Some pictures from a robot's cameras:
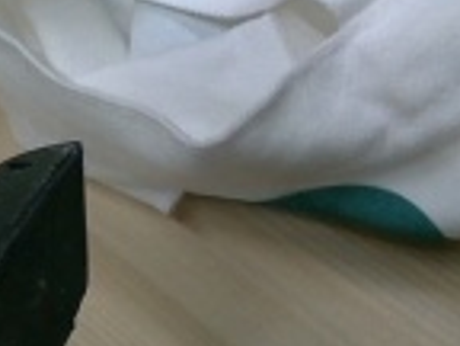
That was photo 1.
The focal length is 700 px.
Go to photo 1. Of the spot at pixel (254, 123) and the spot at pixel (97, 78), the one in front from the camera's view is the spot at pixel (254, 123).
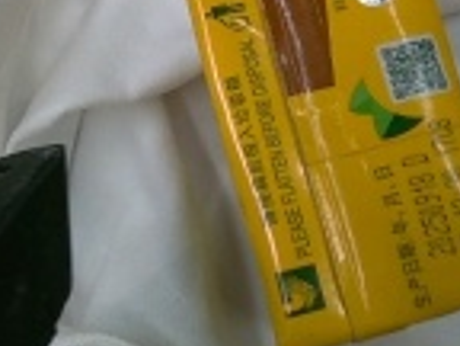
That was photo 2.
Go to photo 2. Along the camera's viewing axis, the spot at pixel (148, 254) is 18.6 centimeters out.
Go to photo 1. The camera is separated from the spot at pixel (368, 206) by 15.7 centimeters.
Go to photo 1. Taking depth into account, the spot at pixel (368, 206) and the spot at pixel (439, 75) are 3.3 centimeters apart.
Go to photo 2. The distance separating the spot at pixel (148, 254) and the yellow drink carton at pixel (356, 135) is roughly 9.3 centimeters.
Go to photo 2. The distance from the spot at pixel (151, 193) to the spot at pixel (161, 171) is 0.7 centimeters.
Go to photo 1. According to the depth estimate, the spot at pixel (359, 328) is 16.0 centimeters from the camera.
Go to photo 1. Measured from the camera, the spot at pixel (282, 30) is 15.4 centimeters away.
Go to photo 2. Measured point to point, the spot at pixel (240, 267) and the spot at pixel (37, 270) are 12.4 centimeters apart.
